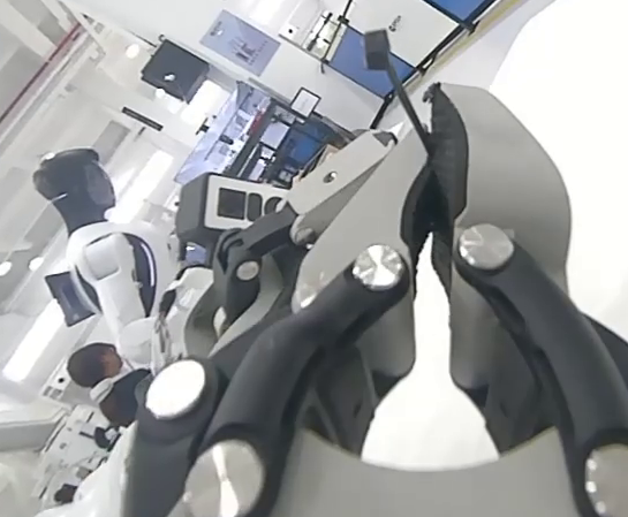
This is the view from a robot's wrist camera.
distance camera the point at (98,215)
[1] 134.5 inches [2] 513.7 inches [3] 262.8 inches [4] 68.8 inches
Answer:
[4] 68.8 inches
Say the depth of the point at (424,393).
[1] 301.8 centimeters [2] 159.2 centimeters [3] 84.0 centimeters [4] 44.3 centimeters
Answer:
[4] 44.3 centimeters
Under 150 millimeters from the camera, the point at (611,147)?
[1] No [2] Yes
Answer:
[1] No
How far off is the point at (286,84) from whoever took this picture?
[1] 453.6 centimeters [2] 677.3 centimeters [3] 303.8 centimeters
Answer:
[1] 453.6 centimeters
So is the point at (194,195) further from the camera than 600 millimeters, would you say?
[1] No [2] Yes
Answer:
[1] No
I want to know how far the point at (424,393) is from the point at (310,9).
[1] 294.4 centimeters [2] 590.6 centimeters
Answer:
[2] 590.6 centimeters
